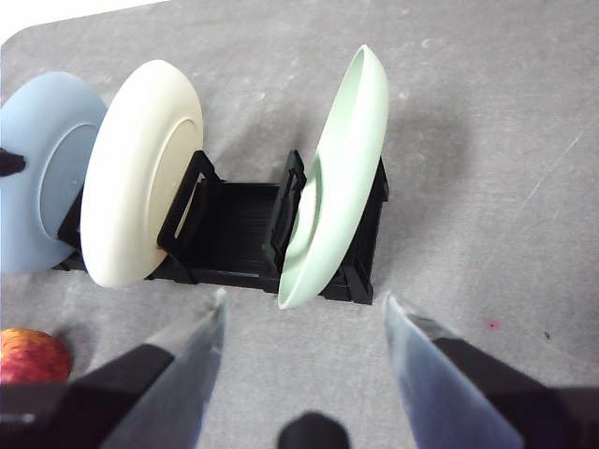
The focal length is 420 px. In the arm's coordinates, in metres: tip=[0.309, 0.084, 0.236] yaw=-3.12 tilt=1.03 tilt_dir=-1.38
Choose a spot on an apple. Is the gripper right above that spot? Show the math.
Apple: at (32, 355)
Spot straight below the gripper: (382, 434)
Offset right in the picture ≈ -0.291 m
Offset up in the picture ≈ 0.062 m
Picture right, in the arm's axes = (cos(yaw), sin(yaw)) = (cos(-3.12), sin(-3.12)) = (-1.000, -0.022)
Picture up, in the arm's axes = (-sin(yaw), cos(yaw)) = (0.022, -1.000)
Move = offset right × picture right + offset up × picture up = -0.291 × (-1.000, -0.022) + 0.062 × (0.022, -1.000) = (0.292, -0.056) m
New position = tip + move = (0.309, 0.084) + (0.292, -0.056) = (0.601, 0.028) m
Length of the move = √(0.292² + (-0.056)²) = 0.297 m
Lined up (within 0.02 m)? 0.297 ≥ 0.02, so no
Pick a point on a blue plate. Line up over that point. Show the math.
Blue plate: at (51, 119)
Spot straight below the gripper: (382, 434)
Offset right in the picture ≈ -0.251 m
Offset up in the picture ≈ 0.232 m
Picture right, in the arm's axes = (cos(yaw), sin(yaw)) = (cos(-3.12), sin(-3.12)) = (-1.000, -0.022)
Picture up, in the arm's axes = (-sin(yaw), cos(yaw)) = (0.022, -1.000)
Move = offset right × picture right + offset up × picture up = -0.251 × (-1.000, -0.022) + 0.232 × (0.022, -1.000) = (0.256, -0.226) m
New position = tip + move = (0.309, 0.084) + (0.256, -0.226) = (0.565, -0.142) m
Length of the move = √(0.256² + (-0.226)²) = 0.341 m
Lined up before the move (within 0.02 m)? 0.341 ≥ 0.02, so no
